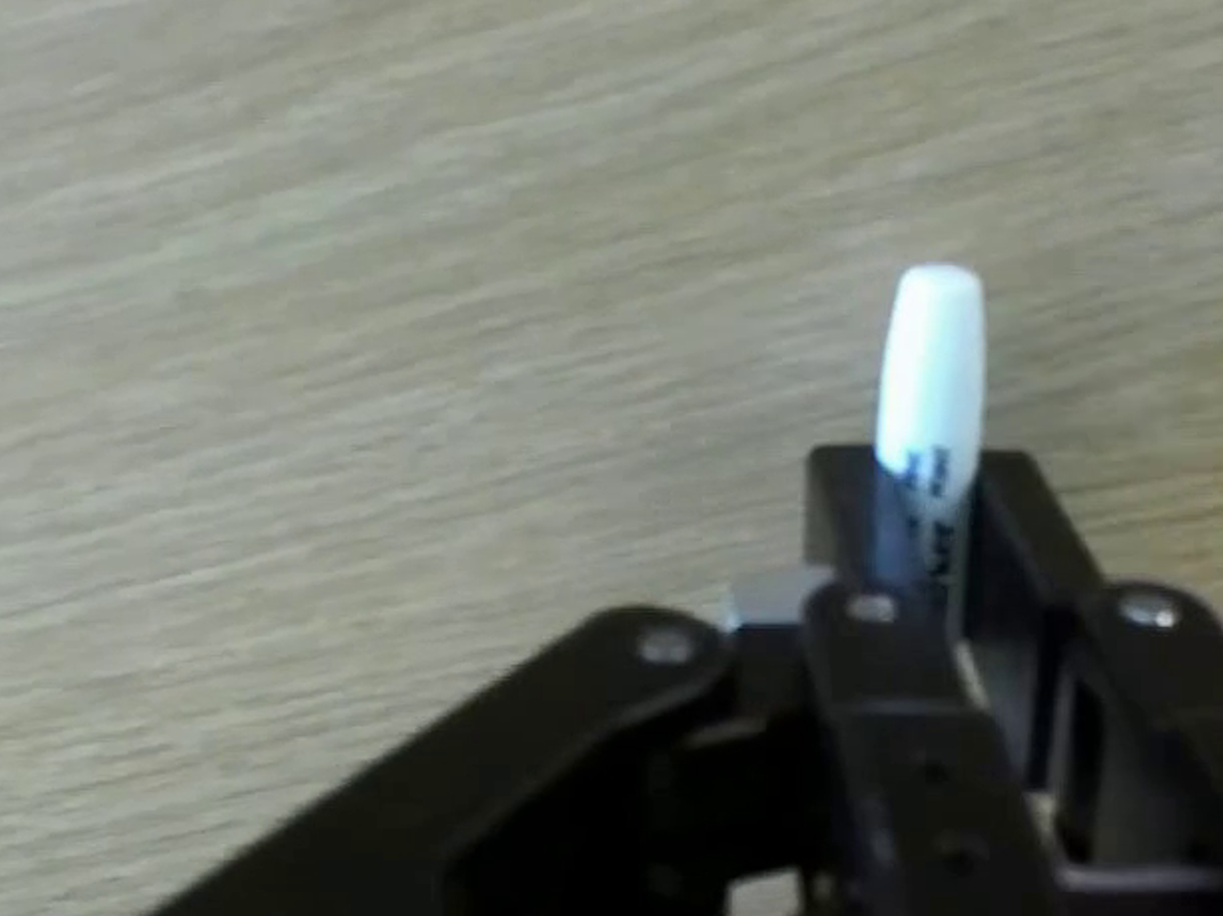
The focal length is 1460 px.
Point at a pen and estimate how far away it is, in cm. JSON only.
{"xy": [932, 338], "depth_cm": 15.9}
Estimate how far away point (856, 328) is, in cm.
18.2
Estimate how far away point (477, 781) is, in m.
0.102
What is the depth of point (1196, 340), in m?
0.182
